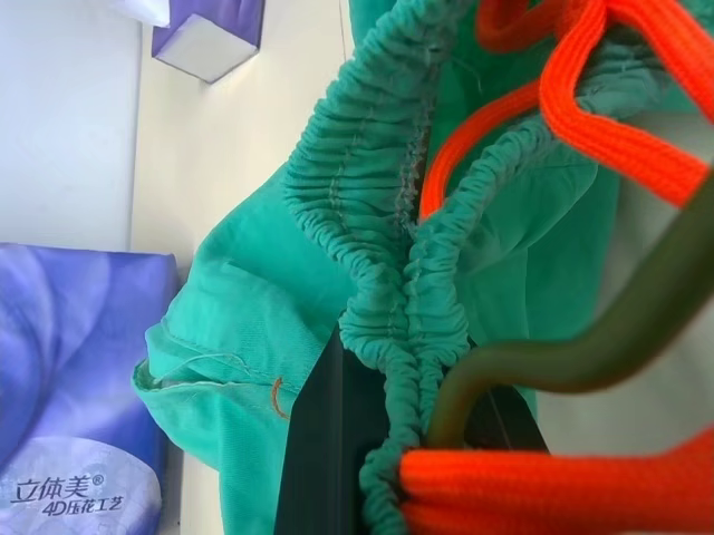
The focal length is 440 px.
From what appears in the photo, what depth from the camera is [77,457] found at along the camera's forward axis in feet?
1.063

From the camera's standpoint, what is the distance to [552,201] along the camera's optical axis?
4.11 inches

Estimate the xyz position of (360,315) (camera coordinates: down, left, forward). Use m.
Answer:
(0.007, -0.001, 0.067)

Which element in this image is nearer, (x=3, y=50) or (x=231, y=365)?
(x=231, y=365)

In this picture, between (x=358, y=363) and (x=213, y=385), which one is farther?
(x=213, y=385)

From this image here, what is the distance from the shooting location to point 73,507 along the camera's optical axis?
0.317 metres

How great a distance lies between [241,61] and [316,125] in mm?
363

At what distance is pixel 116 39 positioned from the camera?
579mm

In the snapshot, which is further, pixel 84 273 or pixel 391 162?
pixel 84 273

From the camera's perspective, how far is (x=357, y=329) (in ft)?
0.218

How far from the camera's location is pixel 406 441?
62 mm

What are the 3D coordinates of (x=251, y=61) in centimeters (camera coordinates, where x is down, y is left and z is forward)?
(-18.1, 9.2, 37.9)

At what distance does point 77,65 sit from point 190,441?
1.902 ft

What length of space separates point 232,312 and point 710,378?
13.1 centimetres

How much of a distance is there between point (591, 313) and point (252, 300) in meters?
0.096

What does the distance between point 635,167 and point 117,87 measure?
0.651m

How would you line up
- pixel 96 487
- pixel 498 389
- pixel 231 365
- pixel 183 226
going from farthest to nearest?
pixel 183 226, pixel 96 487, pixel 231 365, pixel 498 389

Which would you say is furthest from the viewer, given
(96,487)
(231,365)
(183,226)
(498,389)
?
(183,226)

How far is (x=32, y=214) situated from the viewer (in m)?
0.468

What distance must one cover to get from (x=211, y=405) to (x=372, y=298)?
0.091 meters

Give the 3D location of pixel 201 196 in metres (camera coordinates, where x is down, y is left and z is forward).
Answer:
(-0.068, 0.147, 0.414)

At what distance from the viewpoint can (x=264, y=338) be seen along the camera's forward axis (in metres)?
0.119

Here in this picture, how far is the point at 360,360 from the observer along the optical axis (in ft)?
0.213
